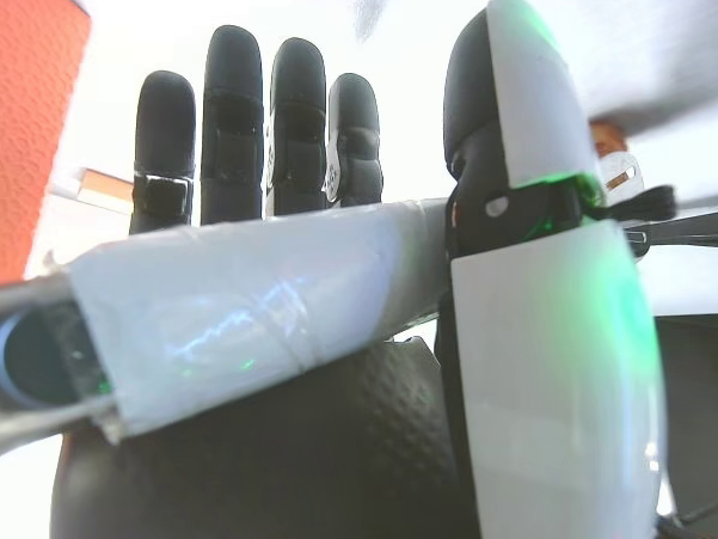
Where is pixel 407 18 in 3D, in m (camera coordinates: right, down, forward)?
(0.018, -0.093, 0.141)

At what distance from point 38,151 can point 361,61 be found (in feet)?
0.413

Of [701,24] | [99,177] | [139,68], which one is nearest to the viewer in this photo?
[701,24]

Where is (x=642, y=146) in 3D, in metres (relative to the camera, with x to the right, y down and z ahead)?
(0.142, -0.062, 0.183)

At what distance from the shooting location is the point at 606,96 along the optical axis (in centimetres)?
15.8

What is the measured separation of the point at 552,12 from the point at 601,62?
1.27 inches

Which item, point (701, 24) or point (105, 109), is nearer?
point (701, 24)

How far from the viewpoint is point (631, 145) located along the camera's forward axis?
0.184 meters

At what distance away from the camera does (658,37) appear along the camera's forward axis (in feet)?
0.427

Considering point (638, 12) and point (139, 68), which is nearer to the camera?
point (638, 12)

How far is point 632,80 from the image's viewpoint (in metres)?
0.149

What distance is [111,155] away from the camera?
24.9 centimetres

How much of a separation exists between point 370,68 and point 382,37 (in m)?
0.017

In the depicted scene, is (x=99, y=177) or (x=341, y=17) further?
(x=99, y=177)

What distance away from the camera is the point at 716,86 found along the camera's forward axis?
0.471 ft

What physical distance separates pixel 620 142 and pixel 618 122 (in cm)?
1.0

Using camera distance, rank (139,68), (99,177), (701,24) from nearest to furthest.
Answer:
1. (701,24)
2. (139,68)
3. (99,177)

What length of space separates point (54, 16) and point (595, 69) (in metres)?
0.204

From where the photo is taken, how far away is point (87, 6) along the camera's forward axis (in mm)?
144

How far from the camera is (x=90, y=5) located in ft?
0.472

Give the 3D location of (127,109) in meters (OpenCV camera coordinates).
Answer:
(-0.124, -0.086, 0.204)

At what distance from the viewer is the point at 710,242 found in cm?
21.3

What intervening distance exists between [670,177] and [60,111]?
291 millimetres
